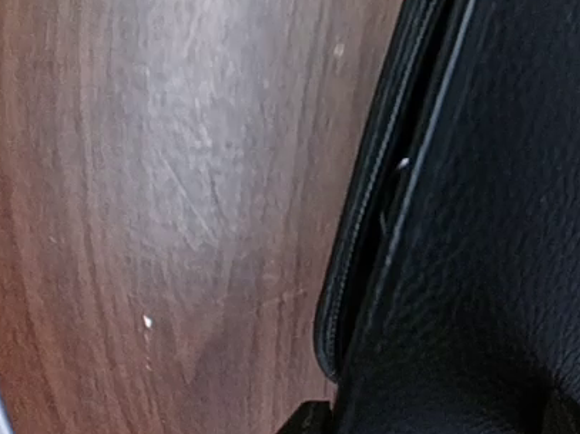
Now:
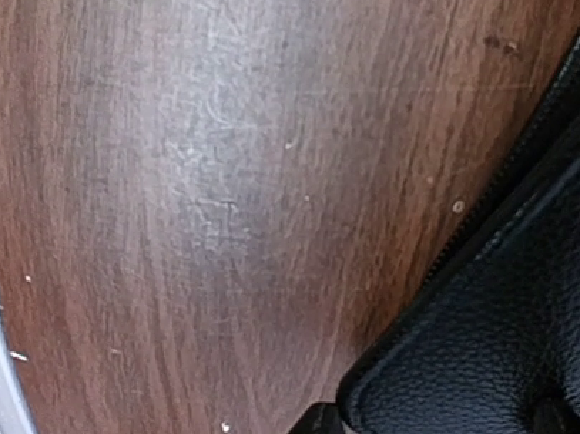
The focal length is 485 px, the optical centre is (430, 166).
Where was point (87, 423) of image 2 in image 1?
[28, 335]
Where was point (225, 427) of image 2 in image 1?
[147, 321]
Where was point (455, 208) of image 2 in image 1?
[338, 54]
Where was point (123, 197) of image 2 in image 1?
[65, 75]
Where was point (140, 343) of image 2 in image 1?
[71, 226]
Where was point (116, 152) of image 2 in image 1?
[63, 36]
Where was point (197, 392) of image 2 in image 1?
[120, 278]
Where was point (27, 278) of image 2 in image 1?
out of view
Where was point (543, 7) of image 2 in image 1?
out of view
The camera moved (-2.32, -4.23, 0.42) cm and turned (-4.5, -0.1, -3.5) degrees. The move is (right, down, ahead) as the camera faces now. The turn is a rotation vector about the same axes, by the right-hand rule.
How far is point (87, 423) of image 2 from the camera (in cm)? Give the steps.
In image 1: (28, 335)
Lens distortion: too large to triangulate
Estimated depth: about 10.8 cm
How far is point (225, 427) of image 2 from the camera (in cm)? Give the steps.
In image 1: (147, 321)
Lens distortion: too large to triangulate
Estimated depth: about 11.0 cm
